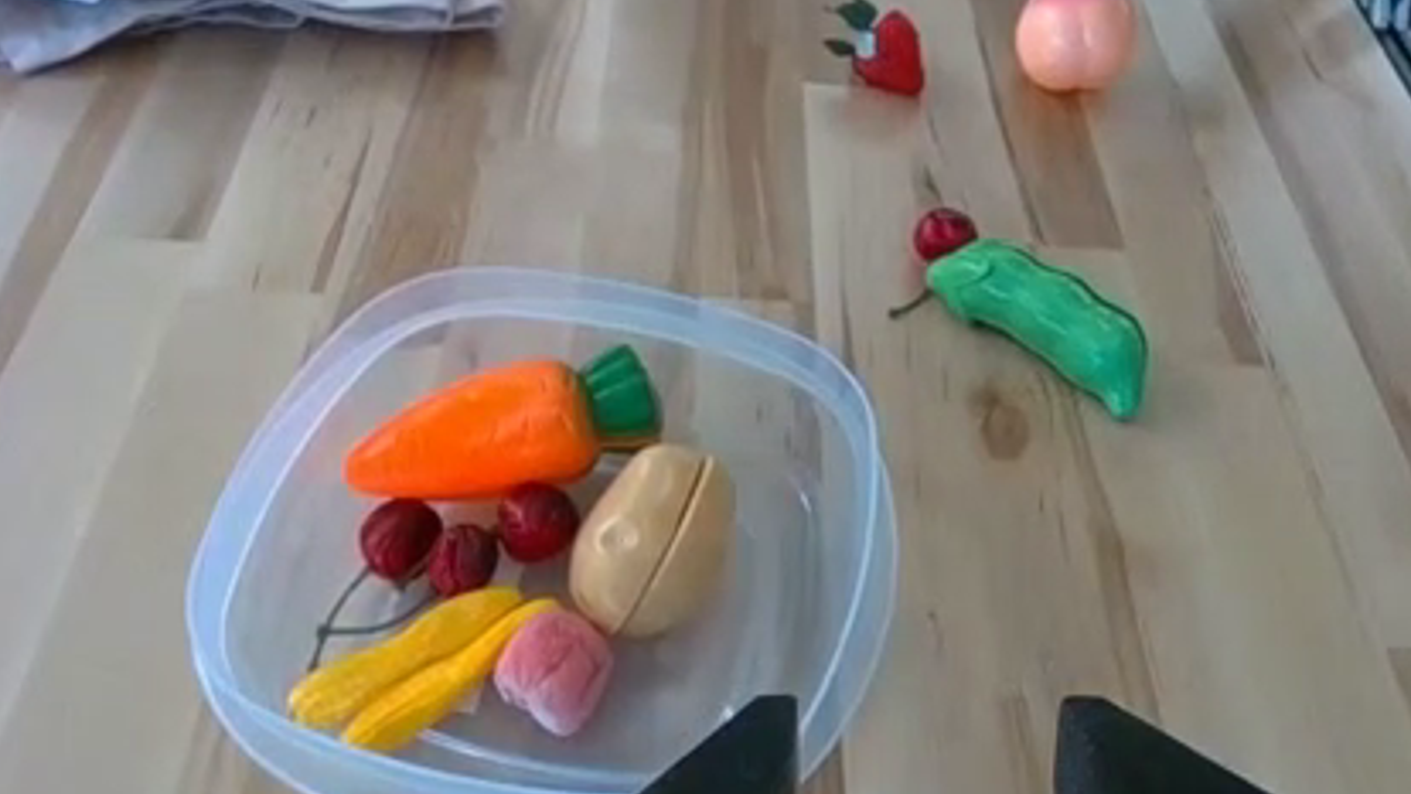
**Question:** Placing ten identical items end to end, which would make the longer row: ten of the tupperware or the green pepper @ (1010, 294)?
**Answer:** the tupperware

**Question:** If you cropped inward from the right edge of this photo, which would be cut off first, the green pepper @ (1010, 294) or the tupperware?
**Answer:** the green pepper

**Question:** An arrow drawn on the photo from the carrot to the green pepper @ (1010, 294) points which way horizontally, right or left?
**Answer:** right

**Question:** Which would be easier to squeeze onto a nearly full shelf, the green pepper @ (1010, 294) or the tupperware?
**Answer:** the green pepper

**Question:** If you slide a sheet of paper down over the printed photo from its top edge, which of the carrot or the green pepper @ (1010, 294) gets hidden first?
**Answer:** the green pepper

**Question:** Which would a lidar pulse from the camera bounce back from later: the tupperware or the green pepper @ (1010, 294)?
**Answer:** the green pepper

